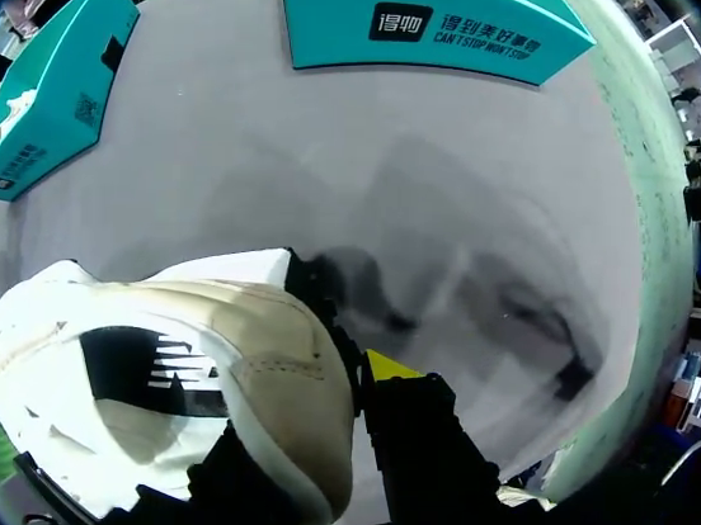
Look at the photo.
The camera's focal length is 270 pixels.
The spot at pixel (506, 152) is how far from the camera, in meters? 0.264 m.
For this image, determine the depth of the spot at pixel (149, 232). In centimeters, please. 22.9 cm.
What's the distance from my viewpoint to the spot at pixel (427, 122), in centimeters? 25.4 cm.
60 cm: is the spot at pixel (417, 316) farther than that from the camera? Nope.
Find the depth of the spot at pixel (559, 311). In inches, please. 10.8 in.
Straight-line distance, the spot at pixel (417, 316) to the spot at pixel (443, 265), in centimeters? 5.7 cm.
